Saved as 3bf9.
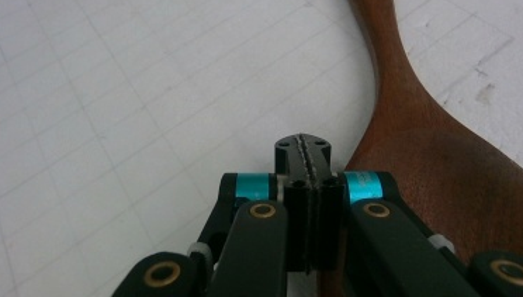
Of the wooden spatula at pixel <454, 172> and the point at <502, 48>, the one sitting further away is the point at <502, 48>.
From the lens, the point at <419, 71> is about 12.7 centimeters away.
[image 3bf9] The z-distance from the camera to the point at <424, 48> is 13.2 centimeters.
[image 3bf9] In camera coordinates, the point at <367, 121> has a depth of 12.0 centimeters.
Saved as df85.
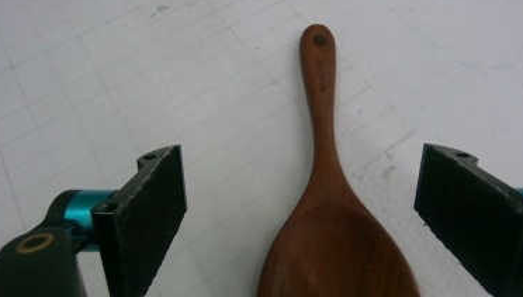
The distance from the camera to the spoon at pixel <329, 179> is 15.6 centimeters.
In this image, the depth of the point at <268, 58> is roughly 20.9 centimeters.
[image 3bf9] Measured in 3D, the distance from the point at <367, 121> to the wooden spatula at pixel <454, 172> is 4.1 centimeters.
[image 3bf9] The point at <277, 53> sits 14.2 centimeters from the camera.
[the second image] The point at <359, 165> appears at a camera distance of 17.4 centimeters.
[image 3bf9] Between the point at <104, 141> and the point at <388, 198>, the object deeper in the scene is the point at <104, 141>.
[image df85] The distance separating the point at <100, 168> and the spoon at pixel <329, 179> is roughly 13.2 centimeters.
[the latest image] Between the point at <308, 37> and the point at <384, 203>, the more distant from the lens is the point at <308, 37>.
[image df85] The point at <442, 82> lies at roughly 19.5 centimeters from the camera.
